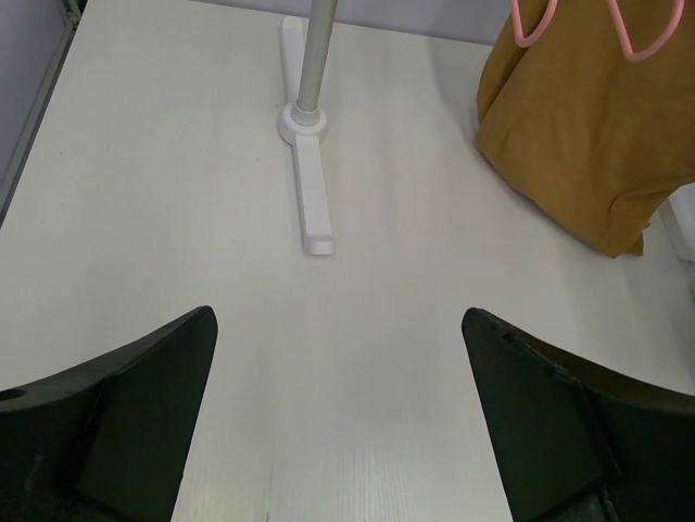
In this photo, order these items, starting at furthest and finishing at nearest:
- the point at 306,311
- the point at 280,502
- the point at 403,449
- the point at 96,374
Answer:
1. the point at 306,311
2. the point at 403,449
3. the point at 280,502
4. the point at 96,374

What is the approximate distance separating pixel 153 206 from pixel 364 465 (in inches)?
13.71

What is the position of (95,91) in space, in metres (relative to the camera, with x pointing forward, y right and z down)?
(0.516, -0.313, -0.213)

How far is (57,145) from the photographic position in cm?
47.7

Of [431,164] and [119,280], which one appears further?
[431,164]

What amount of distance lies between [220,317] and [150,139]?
240 millimetres

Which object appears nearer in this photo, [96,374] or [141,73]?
[96,374]

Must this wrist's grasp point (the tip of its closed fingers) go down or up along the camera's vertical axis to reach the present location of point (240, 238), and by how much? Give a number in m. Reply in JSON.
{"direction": "up", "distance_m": 0.048}

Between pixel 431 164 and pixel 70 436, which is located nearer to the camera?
pixel 70 436

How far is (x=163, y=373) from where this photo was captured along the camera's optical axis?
106 millimetres

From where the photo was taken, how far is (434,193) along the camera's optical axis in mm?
540

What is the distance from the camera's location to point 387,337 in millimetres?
447

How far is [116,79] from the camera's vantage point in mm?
529

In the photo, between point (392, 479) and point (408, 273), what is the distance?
8.35 inches

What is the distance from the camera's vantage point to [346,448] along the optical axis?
394mm

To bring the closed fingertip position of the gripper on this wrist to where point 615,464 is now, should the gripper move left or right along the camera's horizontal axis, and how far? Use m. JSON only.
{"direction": "right", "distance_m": 0.045}

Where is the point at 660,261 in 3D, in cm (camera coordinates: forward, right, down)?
(55.6, 41.4, -0.5)

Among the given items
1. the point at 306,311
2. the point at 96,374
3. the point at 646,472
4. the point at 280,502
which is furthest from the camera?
the point at 306,311

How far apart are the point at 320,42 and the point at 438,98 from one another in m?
0.250

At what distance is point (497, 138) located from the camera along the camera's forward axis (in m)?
0.535

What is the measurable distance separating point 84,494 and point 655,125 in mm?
561

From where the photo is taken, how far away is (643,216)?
512mm

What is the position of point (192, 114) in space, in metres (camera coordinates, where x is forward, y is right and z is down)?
(0.526, -0.196, -0.188)

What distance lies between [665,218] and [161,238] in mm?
660

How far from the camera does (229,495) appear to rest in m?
0.363

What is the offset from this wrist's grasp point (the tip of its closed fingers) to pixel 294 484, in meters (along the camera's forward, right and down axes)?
(0.225, -0.046, 0.176)

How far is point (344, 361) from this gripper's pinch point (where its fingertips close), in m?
0.290
